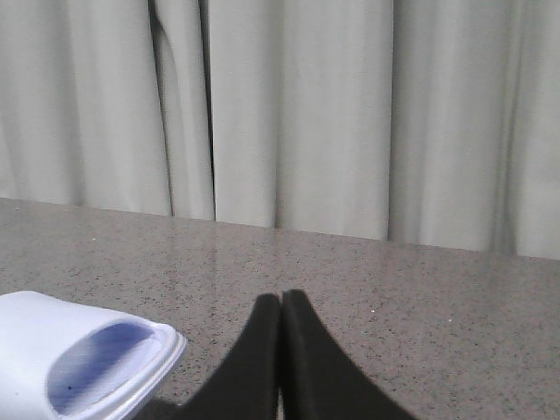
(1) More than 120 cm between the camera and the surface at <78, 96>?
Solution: No
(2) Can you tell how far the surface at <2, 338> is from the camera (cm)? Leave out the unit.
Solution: 23.1
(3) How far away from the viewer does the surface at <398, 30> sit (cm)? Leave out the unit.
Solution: 58.2
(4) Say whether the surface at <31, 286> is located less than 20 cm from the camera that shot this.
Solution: No
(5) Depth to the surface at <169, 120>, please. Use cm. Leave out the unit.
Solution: 69.2
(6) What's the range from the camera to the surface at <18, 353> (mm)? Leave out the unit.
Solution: 221
